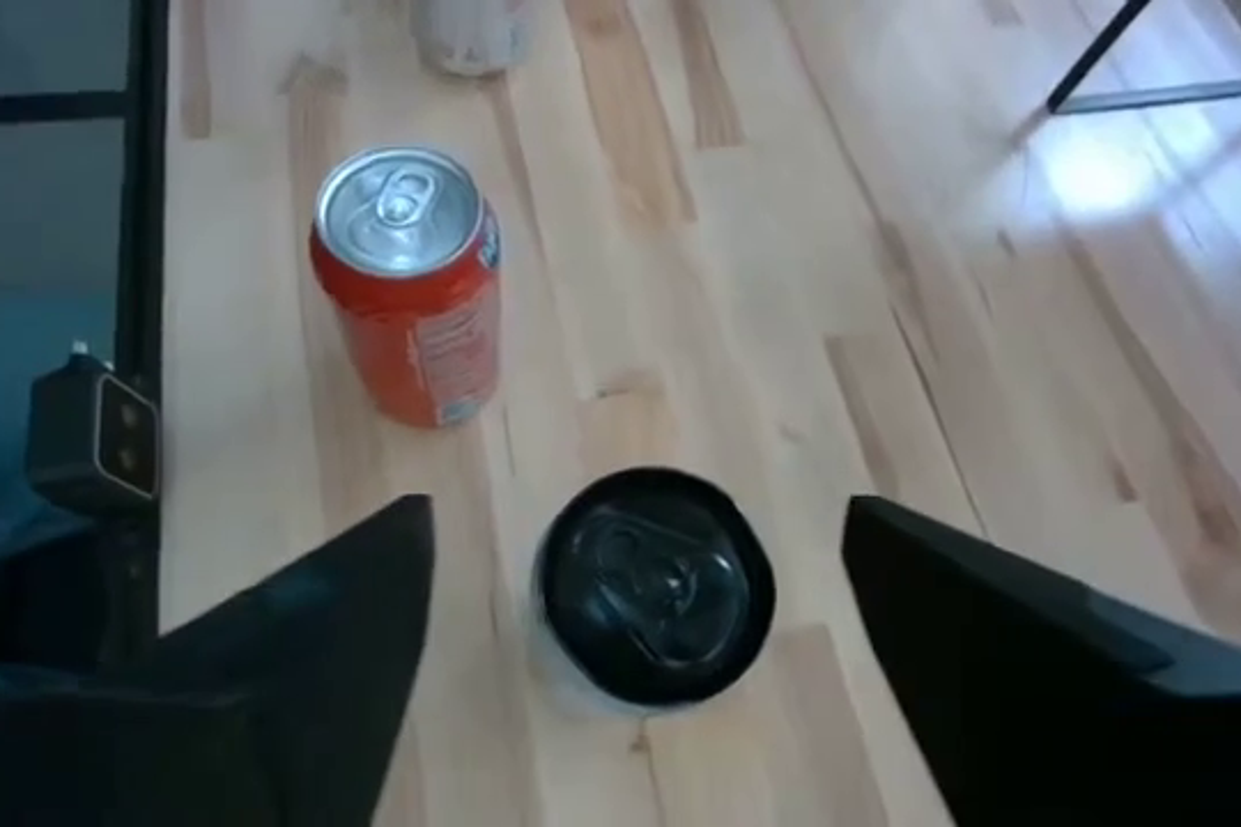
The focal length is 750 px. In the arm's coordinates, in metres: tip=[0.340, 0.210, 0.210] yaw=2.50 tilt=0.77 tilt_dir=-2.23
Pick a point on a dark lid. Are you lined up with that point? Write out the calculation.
Dark lid: at (656, 589)
Going straight down, the gripper lands at: (630, 602)
Gap right in the image ≈ 0.006 m
Gap up in the image ≈ 0.003 m
Image right, in the arm's axes = (cos(yaw), sin(yaw)) = (cos(2.50), sin(2.50)) = (-0.801, 0.598)
Image up, in the arm's axes = (-sin(yaw), cos(yaw)) = (-0.598, -0.801)
Move = gap right * image right + gap up * image up = 0.006 * (-0.801, 0.598) + 0.003 * (-0.598, -0.801) = (-0.007, 0.001) m
Target = tip + move = (0.340, 0.210) + (-0.007, 0.001) = (0.333, 0.211) m
Length of the move = sqrt((-0.007)^2 + 0.001^2) = 0.007 m
Lined up (within 0.02 m)? 0.007 < 0.02, so yes
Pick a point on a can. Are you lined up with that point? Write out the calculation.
Can: at (405, 240)
Going straight down, the gripper lands at: (630, 602)
Gap right in the image ≈ -0.069 m
Gap up in the image ≈ 0.119 m
Image right, in the arm's axes = (cos(yaw), sin(yaw)) = (cos(2.50), sin(2.50)) = (-0.801, 0.598)
Image up, in the arm's axes = (-sin(yaw), cos(yaw)) = (-0.598, -0.801)
Move = gap right * image right + gap up * image up = -0.069 * (-0.801, 0.598) + 0.119 * (-0.598, -0.801) = (-0.016, -0.137) m
Target = tip + move = (0.340, 0.210) + (-0.016, -0.137) = (0.324, 0.073) m
Length of the move = sqrt((-0.016)^2 + (-0.137)^2) = 0.138 m
Lined up (within 0.02 m)? 0.138 >= 0.02, so no
